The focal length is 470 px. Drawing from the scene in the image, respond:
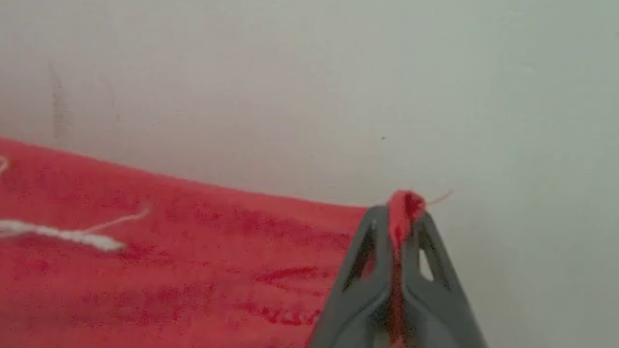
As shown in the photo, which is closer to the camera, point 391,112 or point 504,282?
point 391,112

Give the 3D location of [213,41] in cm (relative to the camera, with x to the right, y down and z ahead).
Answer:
(-2.8, -3.9, 14.6)

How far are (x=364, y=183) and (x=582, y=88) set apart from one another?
0.250 ft

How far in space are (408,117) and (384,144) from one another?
0.51 inches

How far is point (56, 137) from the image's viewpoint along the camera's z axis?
0.182 metres

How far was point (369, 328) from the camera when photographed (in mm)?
71

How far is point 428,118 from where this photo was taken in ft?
0.468

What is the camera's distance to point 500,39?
0.123 m

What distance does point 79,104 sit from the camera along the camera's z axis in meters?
0.171

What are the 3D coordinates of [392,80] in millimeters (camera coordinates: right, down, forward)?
(25, -28, 138)

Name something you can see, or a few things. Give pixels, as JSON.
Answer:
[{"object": "garment", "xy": [77, 296]}]

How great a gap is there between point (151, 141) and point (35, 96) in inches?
1.56

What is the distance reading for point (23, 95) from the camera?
0.174m

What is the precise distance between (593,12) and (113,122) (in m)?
0.154

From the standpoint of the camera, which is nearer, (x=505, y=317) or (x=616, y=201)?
(x=616, y=201)

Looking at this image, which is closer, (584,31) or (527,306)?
(584,31)

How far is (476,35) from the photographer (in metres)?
0.124

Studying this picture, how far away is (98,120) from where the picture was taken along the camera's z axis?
0.173 metres
